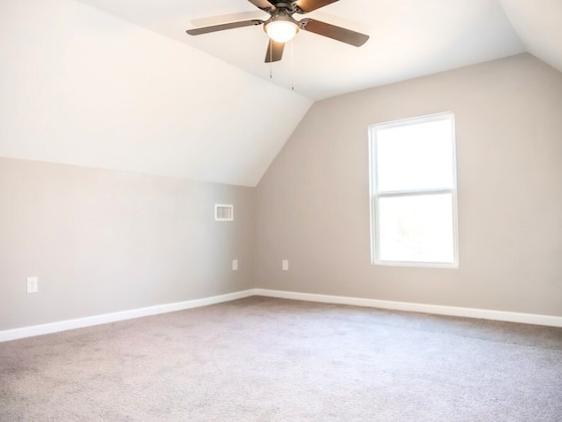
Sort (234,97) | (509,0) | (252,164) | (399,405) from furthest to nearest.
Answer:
(252,164) > (234,97) > (509,0) > (399,405)

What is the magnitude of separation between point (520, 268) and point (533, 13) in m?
2.10

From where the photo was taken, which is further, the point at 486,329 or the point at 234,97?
the point at 234,97

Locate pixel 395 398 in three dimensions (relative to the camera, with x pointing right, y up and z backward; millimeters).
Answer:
(578, -948, -2084)

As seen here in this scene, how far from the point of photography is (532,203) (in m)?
3.62

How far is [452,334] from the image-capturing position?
130 inches

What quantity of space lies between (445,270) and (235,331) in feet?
6.96

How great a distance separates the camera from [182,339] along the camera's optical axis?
321 cm

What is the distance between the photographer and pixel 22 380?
232cm

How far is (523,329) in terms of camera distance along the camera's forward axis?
3.41 m

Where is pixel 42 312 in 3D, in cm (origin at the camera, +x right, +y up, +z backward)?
(-197, -83, -338)

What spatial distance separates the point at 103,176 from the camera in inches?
152

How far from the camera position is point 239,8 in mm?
2813

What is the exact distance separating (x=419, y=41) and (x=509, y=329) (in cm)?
249

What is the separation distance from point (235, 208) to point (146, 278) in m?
1.50

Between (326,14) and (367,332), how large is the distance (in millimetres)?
2475

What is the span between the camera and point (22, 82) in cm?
289

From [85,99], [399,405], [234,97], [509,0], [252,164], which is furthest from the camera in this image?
[252,164]

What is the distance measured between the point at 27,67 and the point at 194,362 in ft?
7.57

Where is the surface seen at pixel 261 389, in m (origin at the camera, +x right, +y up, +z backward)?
(-0.10, -0.96, -2.21)

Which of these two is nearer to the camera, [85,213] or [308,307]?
[85,213]

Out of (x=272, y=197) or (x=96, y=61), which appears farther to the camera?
(x=272, y=197)

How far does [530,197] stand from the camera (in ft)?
11.9
